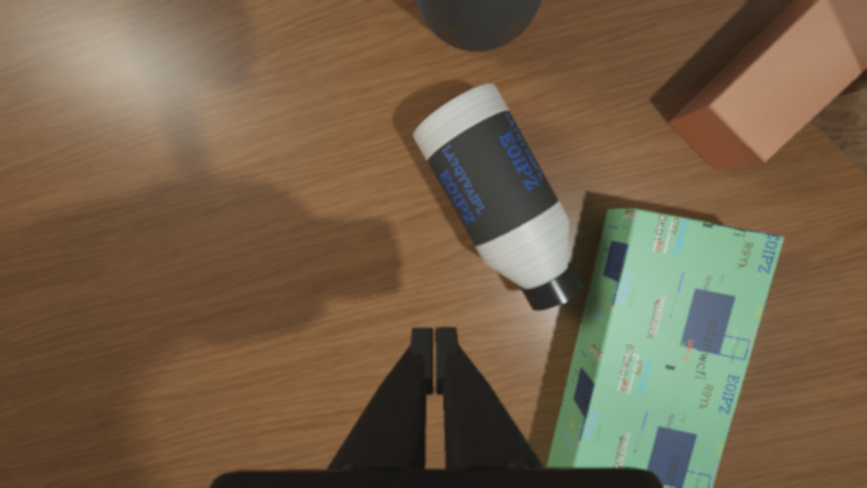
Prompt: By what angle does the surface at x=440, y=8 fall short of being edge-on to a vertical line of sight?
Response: 2°

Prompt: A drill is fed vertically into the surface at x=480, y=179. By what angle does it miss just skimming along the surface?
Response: 73°

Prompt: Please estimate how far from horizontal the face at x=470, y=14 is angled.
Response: 88°

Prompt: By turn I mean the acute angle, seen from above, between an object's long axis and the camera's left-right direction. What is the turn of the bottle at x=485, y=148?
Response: 60°

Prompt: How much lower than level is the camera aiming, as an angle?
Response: 84°

